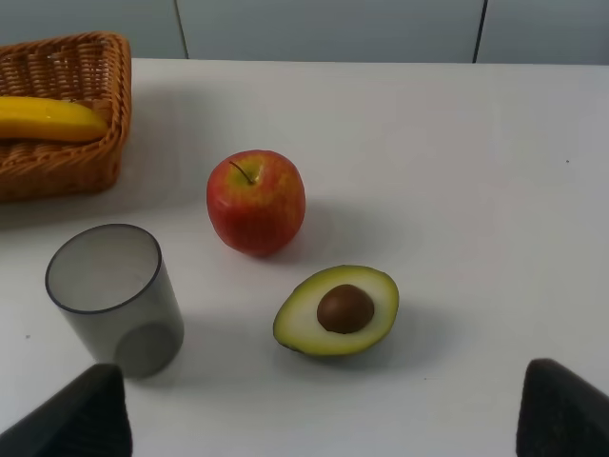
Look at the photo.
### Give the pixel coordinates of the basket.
<90, 164>

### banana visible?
yep

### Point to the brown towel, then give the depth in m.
not in the image

